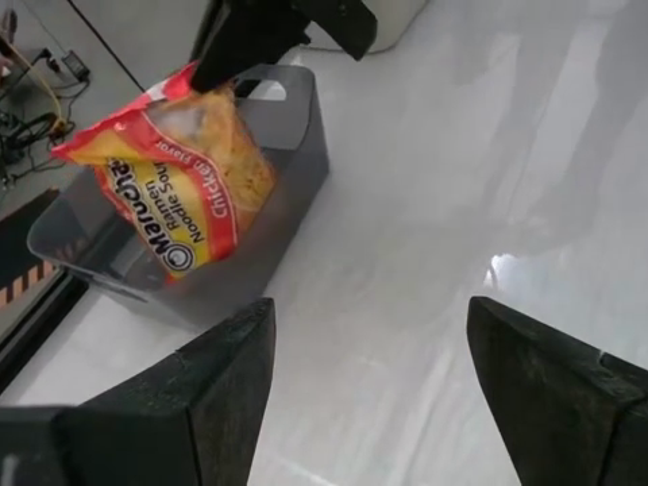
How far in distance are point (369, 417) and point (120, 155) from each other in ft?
0.697

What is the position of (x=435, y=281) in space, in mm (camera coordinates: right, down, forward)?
(72, 25, 280)

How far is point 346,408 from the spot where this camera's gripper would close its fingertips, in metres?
0.156

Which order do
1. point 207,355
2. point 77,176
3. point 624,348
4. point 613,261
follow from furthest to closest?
point 77,176 → point 613,261 → point 624,348 → point 207,355

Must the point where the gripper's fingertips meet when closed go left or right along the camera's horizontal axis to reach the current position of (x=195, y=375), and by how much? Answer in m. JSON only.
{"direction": "left", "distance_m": 0.033}

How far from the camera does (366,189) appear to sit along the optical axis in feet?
1.120

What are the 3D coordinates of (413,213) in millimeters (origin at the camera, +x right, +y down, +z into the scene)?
(65, -21, 316)

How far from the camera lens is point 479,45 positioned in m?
0.411

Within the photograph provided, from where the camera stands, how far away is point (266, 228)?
0.976 feet

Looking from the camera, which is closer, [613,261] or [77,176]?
[613,261]

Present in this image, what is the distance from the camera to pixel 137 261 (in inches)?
14.12

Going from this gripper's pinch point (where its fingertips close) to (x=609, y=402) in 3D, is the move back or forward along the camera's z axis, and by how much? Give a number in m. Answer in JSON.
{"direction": "back", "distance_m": 0.051}

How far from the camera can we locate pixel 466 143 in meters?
0.343

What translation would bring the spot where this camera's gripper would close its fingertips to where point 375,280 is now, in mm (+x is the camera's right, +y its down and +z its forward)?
(22, 5, 183)

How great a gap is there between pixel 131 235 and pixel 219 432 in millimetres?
341

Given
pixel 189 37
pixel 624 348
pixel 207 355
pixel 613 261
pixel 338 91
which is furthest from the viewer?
pixel 189 37

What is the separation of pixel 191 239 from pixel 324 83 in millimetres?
237

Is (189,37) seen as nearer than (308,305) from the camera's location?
No

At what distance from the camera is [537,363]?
0.075 metres

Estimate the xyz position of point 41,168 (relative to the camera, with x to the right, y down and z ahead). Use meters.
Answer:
(-1.274, -0.338, 1.992)

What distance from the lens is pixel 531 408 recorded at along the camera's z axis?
0.255 feet

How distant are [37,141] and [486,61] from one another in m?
2.330

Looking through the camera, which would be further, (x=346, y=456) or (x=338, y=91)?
(x=338, y=91)

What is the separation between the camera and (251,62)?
26.8 cm

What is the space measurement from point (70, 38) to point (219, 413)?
11.114 feet

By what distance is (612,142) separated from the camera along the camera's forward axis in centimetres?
30.7

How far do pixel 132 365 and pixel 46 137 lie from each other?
2253 mm
